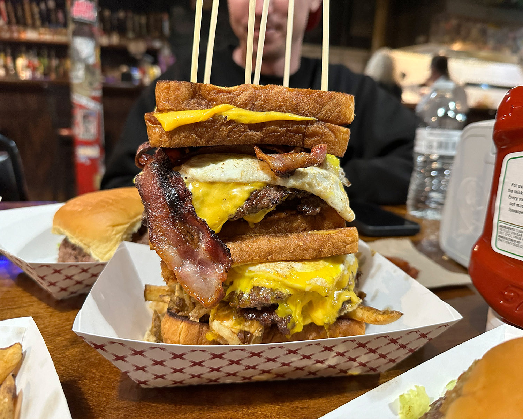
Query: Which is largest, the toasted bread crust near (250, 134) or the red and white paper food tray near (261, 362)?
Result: the red and white paper food tray
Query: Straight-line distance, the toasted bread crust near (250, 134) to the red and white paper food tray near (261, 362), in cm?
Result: 11.7 centimetres
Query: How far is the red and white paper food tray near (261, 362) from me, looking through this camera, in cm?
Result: 19.4 centimetres
